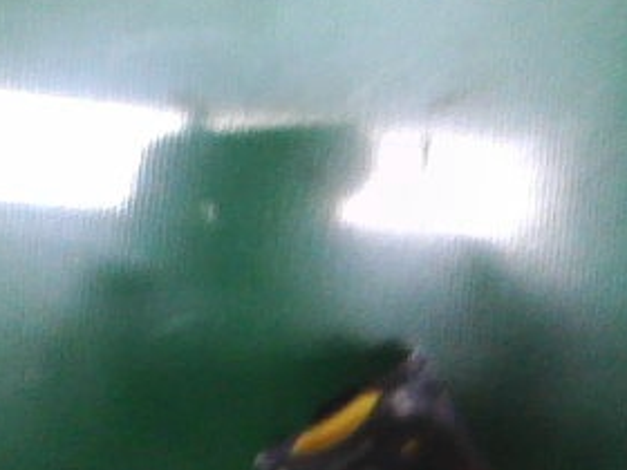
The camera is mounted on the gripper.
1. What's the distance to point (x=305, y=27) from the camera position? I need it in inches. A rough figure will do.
7 in.
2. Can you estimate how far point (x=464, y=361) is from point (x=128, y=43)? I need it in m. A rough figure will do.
0.08 m.
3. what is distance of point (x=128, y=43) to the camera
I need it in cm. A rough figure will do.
18 cm.
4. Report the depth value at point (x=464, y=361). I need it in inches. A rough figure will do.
7 in.
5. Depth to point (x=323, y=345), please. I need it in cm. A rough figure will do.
19 cm.
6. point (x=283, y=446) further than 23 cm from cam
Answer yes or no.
No.
